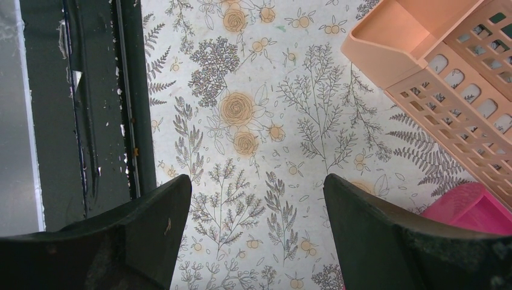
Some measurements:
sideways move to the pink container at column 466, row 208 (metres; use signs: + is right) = 0.195
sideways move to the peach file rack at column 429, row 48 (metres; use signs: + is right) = 0.140
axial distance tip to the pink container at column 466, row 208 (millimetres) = 29
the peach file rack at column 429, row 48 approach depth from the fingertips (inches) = 4.6
